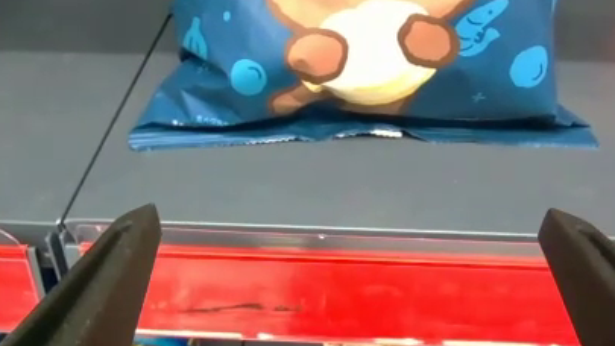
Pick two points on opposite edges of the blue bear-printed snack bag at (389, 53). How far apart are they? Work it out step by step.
True size ≈ 15.8 cm
Endpoints: (183, 56), (552, 52)
Size in pixels = √((552 − 183)² + (56 − 52)²) = 369 px
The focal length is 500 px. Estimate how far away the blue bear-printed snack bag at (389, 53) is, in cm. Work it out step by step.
Distance = focal length × true size ÷ size in pixels = 500 × 15.8 ÷ 369 = 21.4 cm
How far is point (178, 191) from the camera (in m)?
0.211
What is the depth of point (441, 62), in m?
0.202
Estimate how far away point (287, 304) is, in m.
0.203
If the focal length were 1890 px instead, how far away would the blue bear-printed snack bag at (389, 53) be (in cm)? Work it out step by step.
Distance = focal length × true size ÷ size in pixels = 1890 × 15.8 ÷ 369 = 80.9 cm
